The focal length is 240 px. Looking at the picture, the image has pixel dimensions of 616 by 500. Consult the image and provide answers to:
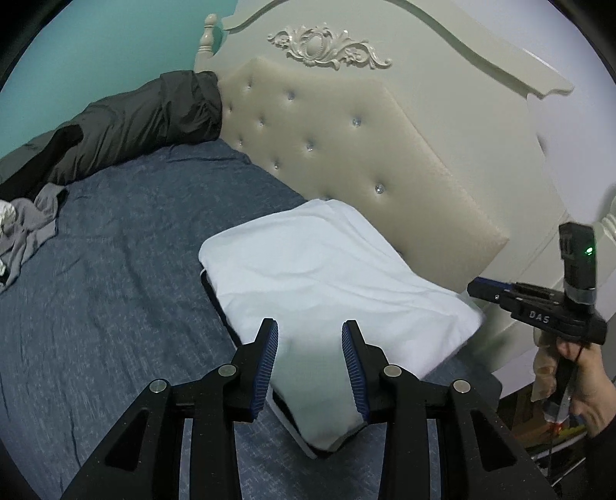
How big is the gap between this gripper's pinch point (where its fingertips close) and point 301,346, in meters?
0.070

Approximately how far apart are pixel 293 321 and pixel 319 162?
397 mm

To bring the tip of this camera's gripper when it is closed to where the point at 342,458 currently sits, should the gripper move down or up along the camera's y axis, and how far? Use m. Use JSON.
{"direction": "down", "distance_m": 0.219}

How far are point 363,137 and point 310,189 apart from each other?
0.192 m

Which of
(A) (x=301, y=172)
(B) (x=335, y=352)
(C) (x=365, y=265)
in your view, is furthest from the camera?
(A) (x=301, y=172)

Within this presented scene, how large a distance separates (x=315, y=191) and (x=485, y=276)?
410mm

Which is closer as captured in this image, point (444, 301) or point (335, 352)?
point (335, 352)

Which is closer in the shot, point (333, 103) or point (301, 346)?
point (301, 346)

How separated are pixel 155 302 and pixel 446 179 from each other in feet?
1.723

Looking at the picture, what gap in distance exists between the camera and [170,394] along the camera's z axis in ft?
0.194

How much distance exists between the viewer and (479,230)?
0.316m

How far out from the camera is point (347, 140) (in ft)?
1.399

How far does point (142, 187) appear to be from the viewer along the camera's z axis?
51.4 centimetres

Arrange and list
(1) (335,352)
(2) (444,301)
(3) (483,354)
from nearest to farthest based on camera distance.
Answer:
(1) (335,352) < (2) (444,301) < (3) (483,354)

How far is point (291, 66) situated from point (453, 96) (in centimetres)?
38.7

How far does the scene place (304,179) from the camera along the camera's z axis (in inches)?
21.69

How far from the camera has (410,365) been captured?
0.179 metres

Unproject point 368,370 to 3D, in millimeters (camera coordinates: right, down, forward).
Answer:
(21, 38, 76)

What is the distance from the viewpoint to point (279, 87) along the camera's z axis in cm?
47.6

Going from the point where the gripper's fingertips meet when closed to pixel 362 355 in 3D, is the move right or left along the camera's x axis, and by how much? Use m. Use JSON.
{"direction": "right", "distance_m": 0.021}

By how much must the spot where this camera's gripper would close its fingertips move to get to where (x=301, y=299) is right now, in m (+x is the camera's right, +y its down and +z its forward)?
(-0.007, 0.004, 0.116)

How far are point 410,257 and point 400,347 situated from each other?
0.281 meters

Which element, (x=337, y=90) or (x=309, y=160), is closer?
(x=337, y=90)

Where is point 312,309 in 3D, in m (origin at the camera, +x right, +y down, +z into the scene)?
(0.004, 0.047, 0.235)

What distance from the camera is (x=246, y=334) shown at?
0.218 m

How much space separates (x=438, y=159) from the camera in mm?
327

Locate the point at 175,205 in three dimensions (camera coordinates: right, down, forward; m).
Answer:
(-0.317, -0.136, 0.496)
